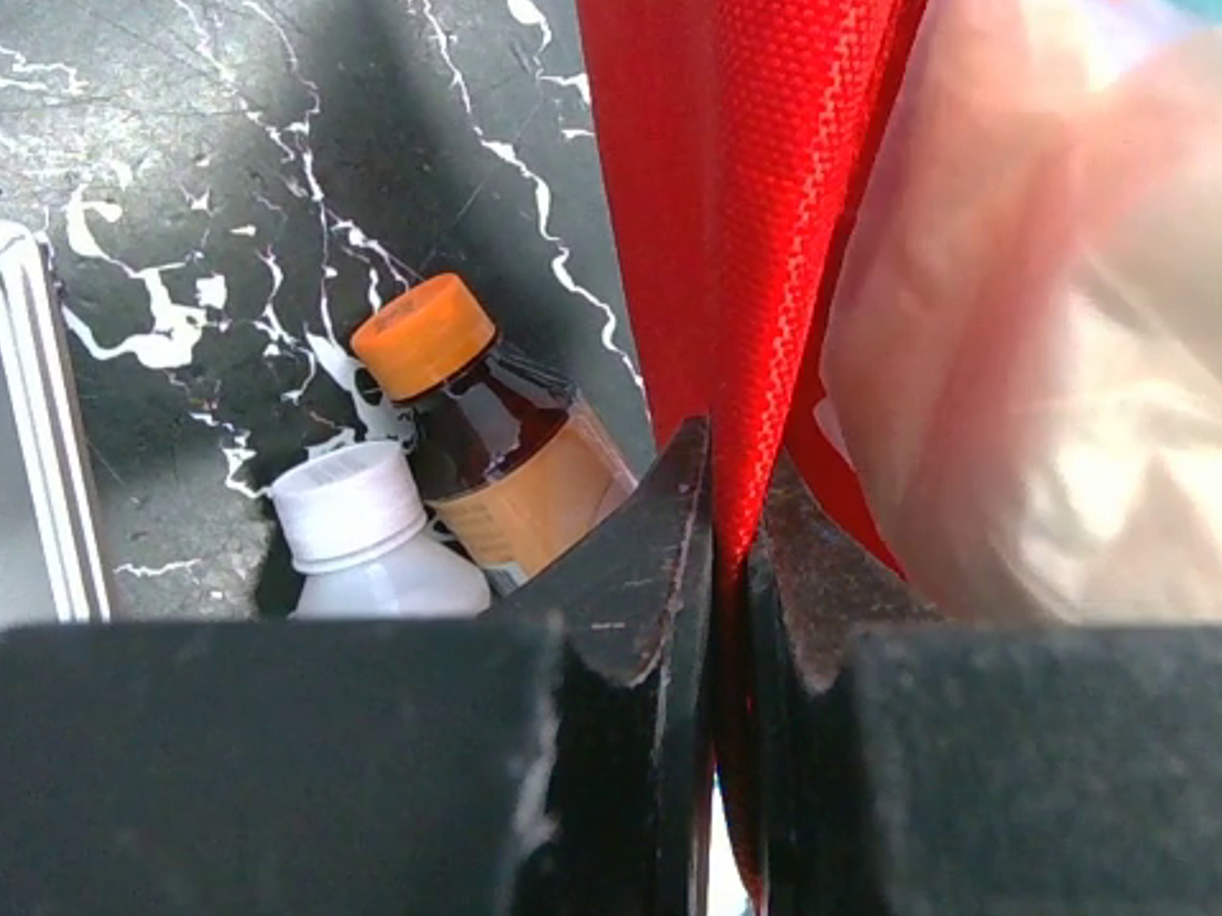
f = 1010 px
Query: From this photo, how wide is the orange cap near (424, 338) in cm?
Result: 2.7 cm
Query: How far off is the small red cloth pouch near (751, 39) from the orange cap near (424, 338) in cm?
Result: 14.9 cm
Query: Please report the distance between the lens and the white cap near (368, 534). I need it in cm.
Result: 21.3 cm
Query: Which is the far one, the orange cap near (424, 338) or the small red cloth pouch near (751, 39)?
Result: the orange cap
